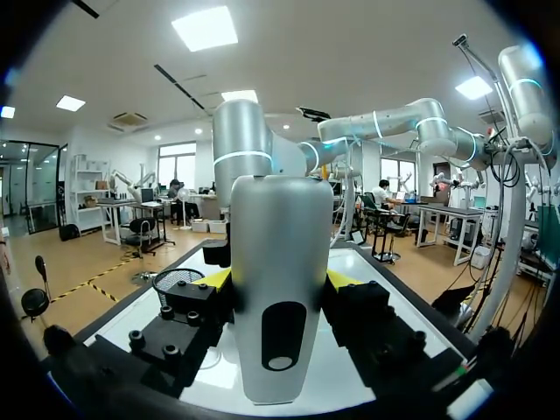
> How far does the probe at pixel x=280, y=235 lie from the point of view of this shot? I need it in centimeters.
8.2 centimeters
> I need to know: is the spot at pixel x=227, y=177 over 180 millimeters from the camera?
yes
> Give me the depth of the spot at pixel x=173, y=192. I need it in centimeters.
457.9 centimeters
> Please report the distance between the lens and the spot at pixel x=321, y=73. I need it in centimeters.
214.1 centimeters
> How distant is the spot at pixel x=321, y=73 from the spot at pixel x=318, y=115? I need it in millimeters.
1262 millimeters
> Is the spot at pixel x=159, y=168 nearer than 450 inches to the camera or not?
yes
